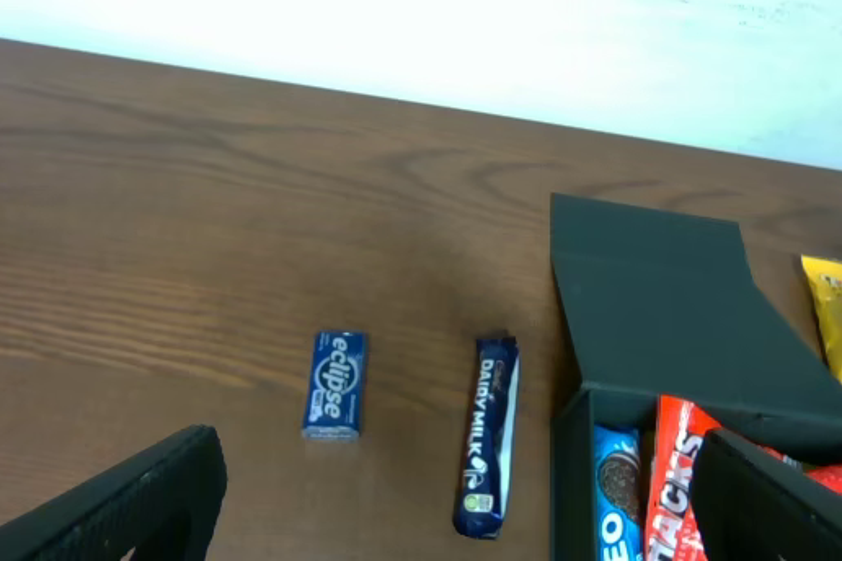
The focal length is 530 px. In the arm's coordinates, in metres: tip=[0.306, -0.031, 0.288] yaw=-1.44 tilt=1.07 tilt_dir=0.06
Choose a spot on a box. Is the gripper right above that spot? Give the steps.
Box: pixel (647, 309)
Spot straight below the gripper: below the picture
Offset right in the picture ≈ 0.197 m
Offset up in the picture ≈ 0.199 m
Picture right, in the arm's axes = (cos(yaw), sin(yaw)) = (cos(-1.44), sin(-1.44)) = (0.130, -0.991)
Picture up, in the arm's axes = (-sin(yaw), cos(yaw)) = (0.991, 0.130)
Move = offset right × picture right + offset up × picture up = 0.197 × (0.130, -0.991) + 0.199 × (0.991, 0.130) = (0.223, -0.169) m
Goal = tip + move = (0.306, -0.031) + (0.223, -0.169) = (0.529, -0.200) m
Length of the move = √(0.223² + (-0.169)²) = 0.280 m
Lined up (within 0.02 m)? 0.280 ≥ 0.02, so no
